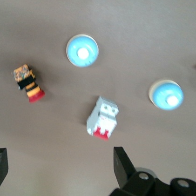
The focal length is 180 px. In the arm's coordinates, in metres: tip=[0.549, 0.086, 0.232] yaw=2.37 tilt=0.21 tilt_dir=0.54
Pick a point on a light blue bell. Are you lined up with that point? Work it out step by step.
Light blue bell: pixel (81, 50)
Spot straight below the gripper: (72, 77)
Offset right in the picture: about 0.020 m
Offset up in the picture: about 0.063 m
Picture right, in the arm's axes = (cos(yaw), sin(yaw)) = (cos(2.37), sin(2.37)) = (-0.717, 0.697)
Picture up, in the arm's axes = (-sin(yaw), cos(yaw)) = (-0.697, -0.717)
Move = offset right * picture right + offset up * picture up = 0.020 * (-0.717, 0.697) + 0.063 * (-0.697, -0.717) = (-0.058, -0.031) m
New position = tip + move = (0.549, 0.086) + (-0.058, -0.031) = (0.491, 0.055) m
Length of the move = sqrt((-0.058)^2 + (-0.031)^2) = 0.066 m
Lined up (within 0.02 m)? 0.066 >= 0.02, so no
